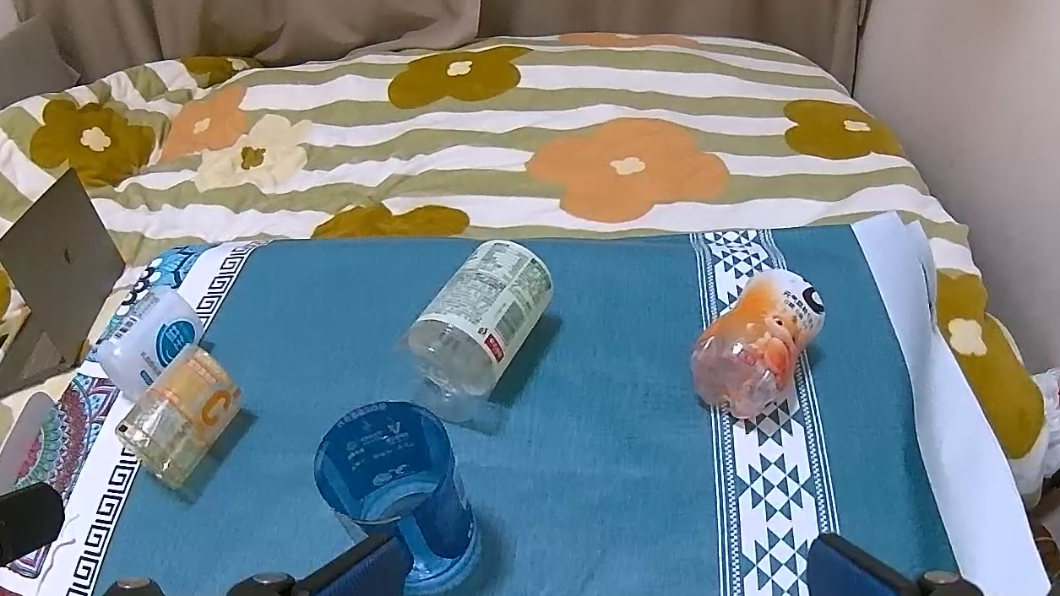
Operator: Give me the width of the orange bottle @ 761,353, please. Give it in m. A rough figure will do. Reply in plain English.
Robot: The real-world width of the orange bottle @ 761,353 is close to 0.06 m.
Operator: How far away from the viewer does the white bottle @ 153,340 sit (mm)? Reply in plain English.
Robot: The white bottle @ 153,340 appears at a camera distance of 370 mm.
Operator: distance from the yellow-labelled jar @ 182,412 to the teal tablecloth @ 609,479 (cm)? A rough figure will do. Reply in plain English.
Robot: Straight-line distance, the yellow-labelled jar @ 182,412 to the teal tablecloth @ 609,479: 27 cm.
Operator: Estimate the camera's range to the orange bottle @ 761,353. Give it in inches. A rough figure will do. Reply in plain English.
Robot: The orange bottle @ 761,353 is at a depth of 14 in.
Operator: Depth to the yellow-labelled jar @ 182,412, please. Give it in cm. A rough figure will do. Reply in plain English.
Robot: The yellow-labelled jar @ 182,412 lies at roughly 33 cm from the camera.
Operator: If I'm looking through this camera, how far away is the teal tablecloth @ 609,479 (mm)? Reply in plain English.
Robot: The teal tablecloth @ 609,479 has a depth from the camera of 358 mm.
